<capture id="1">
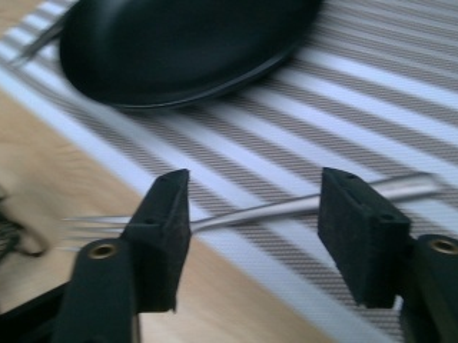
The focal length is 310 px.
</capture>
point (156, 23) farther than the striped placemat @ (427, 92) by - 7.6cm.
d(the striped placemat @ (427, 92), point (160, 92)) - 16.2cm.
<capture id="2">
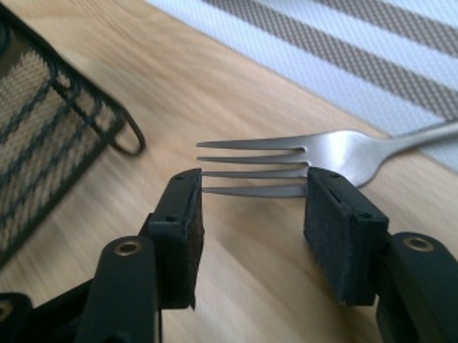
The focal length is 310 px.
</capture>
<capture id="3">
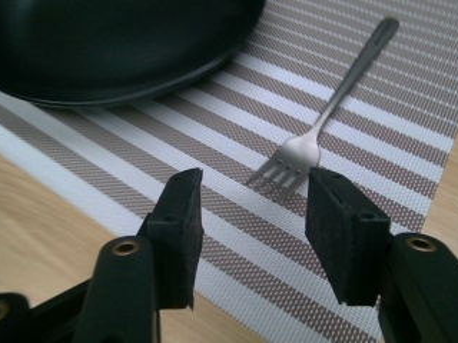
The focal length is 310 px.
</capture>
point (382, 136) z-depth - 18.6cm.
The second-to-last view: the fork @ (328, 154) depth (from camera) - 11.3cm.
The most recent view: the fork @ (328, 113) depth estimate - 19.3cm.
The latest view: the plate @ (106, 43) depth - 22.1cm.
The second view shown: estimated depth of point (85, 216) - 13.9cm.
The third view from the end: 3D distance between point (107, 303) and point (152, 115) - 18.4cm.
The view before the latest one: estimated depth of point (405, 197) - 10.3cm.
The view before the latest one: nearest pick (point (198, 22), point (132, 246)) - Point (132, 246).
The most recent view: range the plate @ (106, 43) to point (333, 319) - 22.3cm.
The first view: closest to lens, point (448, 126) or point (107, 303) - Point (107, 303).
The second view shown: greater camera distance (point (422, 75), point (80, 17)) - Point (80, 17).
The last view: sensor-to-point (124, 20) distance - 23.2cm.
